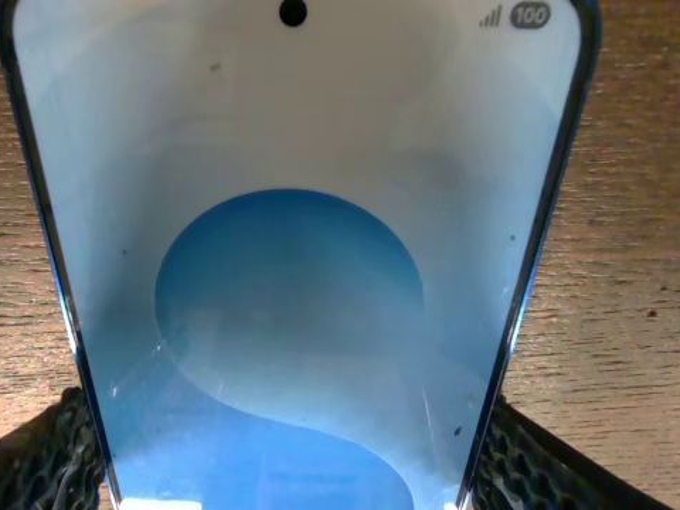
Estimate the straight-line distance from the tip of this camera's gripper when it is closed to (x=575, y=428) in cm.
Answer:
6.1

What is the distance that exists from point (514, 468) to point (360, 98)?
66mm

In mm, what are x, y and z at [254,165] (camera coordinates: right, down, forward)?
(-12, -12, 61)

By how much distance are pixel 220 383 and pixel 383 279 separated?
3.3 cm

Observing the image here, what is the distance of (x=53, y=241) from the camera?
64 mm

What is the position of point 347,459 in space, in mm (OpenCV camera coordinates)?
(1, 39, 87)

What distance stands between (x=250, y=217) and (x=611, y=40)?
5.8cm

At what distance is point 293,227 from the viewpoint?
6.5cm

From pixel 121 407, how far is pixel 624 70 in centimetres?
9.7

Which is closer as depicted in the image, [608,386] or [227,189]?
[227,189]

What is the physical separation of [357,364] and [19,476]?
0.053 m

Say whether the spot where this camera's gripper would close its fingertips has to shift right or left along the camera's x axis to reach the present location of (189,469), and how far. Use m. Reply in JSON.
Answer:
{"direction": "left", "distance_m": 0.019}

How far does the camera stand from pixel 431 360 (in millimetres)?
78

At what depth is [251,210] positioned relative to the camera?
0.064 m

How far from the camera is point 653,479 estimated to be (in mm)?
113

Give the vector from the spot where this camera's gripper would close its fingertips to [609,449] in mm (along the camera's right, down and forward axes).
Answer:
(70, 10, 13)

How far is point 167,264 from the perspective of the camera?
0.067 m

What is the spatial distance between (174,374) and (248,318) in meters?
0.018

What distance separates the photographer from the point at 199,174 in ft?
0.199

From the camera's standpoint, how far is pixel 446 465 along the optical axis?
0.293 feet

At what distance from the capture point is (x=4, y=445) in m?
0.063

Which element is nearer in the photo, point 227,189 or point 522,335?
point 227,189

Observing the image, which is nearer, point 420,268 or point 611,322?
point 420,268

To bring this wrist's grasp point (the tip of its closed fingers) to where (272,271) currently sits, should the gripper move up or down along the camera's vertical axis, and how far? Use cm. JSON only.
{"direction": "up", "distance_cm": 3.2}

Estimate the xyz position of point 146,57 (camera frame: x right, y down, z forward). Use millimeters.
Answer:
(-24, -24, 54)
